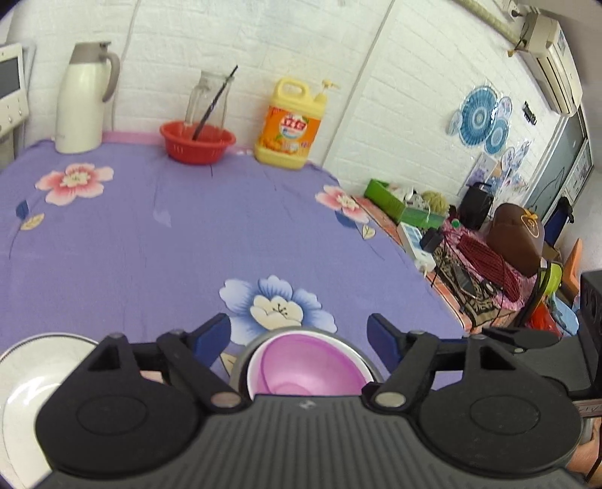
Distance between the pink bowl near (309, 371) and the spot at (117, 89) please Approx. 737 millimeters.
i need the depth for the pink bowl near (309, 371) Approx. 248 millimeters.
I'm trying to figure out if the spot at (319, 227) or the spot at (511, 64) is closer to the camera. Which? The spot at (319, 227).
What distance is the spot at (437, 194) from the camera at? Approx. 984 millimeters.
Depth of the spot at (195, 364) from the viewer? Approx. 73 millimeters.
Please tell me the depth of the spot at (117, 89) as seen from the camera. Approx. 485 millimeters.
